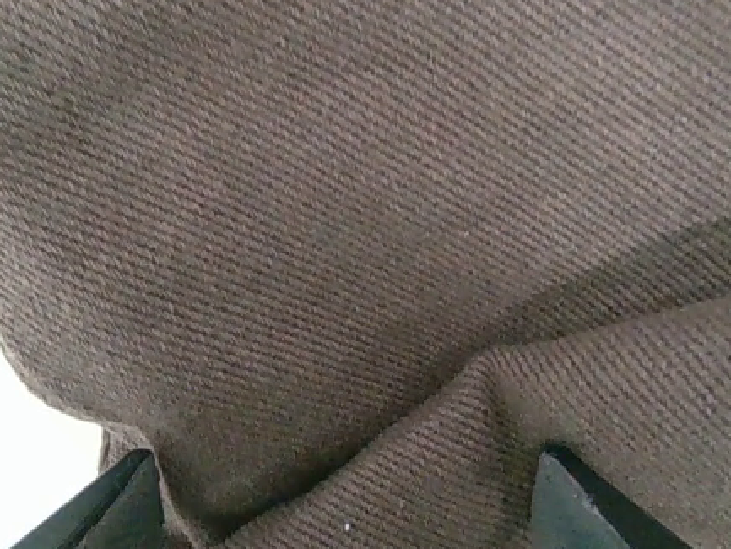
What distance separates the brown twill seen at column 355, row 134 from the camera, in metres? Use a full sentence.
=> Relative to the camera, the brown twill seen at column 355, row 134 sits at a depth of 0.078 m.
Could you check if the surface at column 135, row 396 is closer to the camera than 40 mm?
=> No.
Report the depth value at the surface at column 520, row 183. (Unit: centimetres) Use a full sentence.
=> Relative to the camera, the surface at column 520, row 183 sits at a depth of 8.2 cm.
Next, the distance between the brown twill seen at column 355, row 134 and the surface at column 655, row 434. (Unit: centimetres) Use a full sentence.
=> The estimated distance from the surface at column 655, row 434 to the brown twill seen at column 355, row 134 is 5.3 cm.
